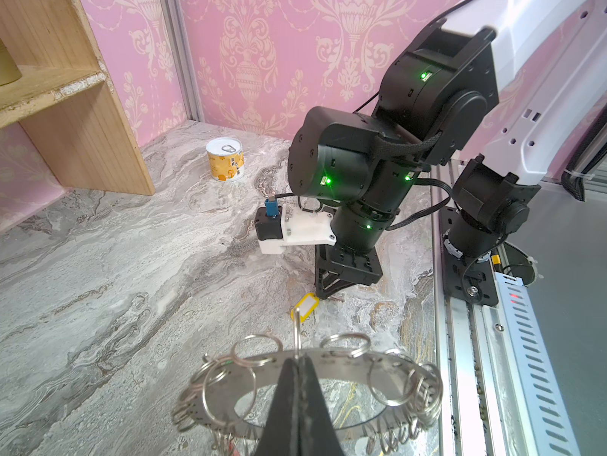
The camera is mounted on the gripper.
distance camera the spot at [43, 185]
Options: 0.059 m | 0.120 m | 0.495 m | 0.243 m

0.495 m

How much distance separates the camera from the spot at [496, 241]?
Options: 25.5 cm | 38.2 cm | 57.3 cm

38.2 cm

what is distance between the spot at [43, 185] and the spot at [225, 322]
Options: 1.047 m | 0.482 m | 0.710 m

0.482 m

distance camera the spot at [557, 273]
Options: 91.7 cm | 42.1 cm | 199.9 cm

42.1 cm

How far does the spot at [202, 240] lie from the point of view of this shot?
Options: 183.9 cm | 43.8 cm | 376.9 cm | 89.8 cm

43.8 cm

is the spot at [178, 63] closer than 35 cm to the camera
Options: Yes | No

No

